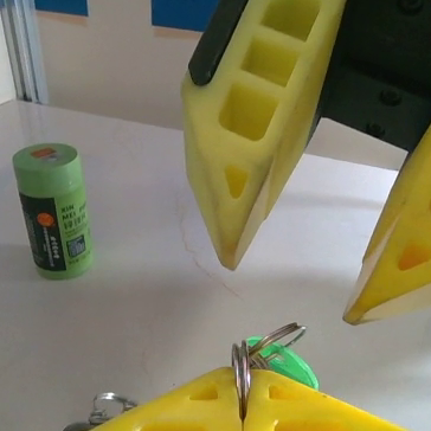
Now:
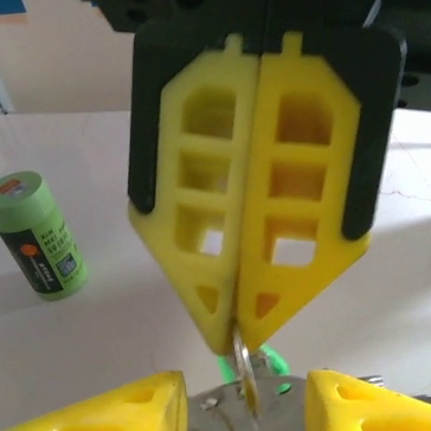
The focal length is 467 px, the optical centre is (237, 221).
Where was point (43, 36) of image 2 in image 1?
[97, 41]
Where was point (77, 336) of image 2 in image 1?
[69, 319]
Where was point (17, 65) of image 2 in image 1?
[63, 63]
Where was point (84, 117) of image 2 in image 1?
[117, 123]
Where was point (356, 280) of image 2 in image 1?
[363, 325]
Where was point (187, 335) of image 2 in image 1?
[183, 342]
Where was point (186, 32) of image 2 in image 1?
moved
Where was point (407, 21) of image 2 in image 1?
moved
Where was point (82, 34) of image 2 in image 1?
[134, 48]
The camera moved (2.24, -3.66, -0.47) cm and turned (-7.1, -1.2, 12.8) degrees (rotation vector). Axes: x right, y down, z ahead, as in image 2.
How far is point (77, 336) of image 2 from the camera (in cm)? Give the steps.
In image 1: (69, 319)
Lens distortion: small
Without the rotation = (69, 319) rotated by (7.1, 1.2, -12.8) degrees = (102, 292)
Parallax in y = 292 - 336 = -44 px
Pixels from centre = 292 - 221 = 71 px
Depth = (focal length * move down - pixels from centre * move ahead) / parallax = (467 * (-3.66) - 71 * (-0.47)) / (-44) = (-1709.22 - (-33.37)) / (-44) = -1675.85 / (-44) = 38.1 cm
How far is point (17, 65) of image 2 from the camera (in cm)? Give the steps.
In image 1: (63, 63)
Lens distortion: small
Without the rotation = (63, 63) rotated by (7.1, 1.2, -12.8) degrees = (28, 42)
Parallax in y = 42 - 65 = -23 px
Pixels from centre = 42 - 221 = -179 px
Depth = (focal length * move down - pixels from centre * move ahead) / parallax = (467 * (-3.66) - (-179) * (-0.47)) / (-23) = (-1709.22 - 84.13) / (-23) = -1793.35 / (-23) = 78.0 cm
